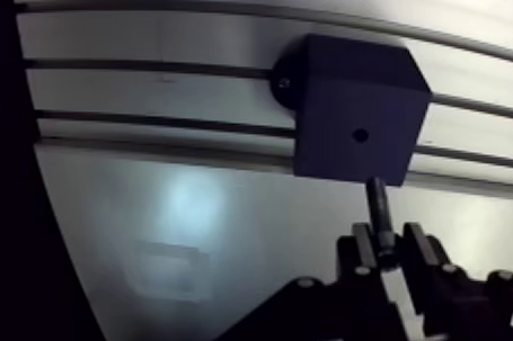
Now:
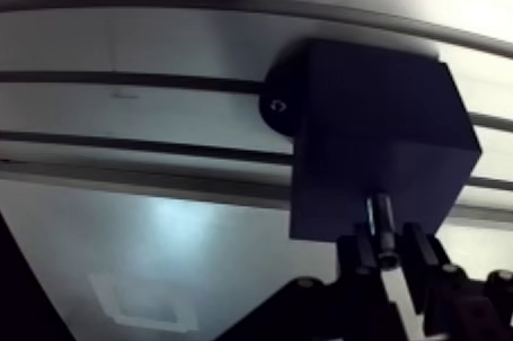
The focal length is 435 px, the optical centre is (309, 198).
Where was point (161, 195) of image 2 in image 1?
[188, 163]
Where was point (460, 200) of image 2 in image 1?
[430, 169]
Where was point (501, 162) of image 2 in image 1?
[463, 135]
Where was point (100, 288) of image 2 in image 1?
[126, 257]
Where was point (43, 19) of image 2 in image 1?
[103, 18]
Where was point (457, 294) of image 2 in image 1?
on the gripper
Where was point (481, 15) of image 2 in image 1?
[437, 16]
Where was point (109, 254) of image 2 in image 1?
[138, 222]
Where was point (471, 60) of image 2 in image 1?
[432, 51]
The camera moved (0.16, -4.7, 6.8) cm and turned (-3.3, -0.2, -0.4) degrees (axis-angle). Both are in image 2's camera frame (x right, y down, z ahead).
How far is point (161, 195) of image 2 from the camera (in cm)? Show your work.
Match in image 1: (188, 163)
Lens distortion: too large to triangulate
Depth by eye ≈ 27.8 cm
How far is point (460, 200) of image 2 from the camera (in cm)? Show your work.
Match in image 1: (430, 169)
Lens distortion: too large to triangulate
Depth by eye ≈ 29.9 cm
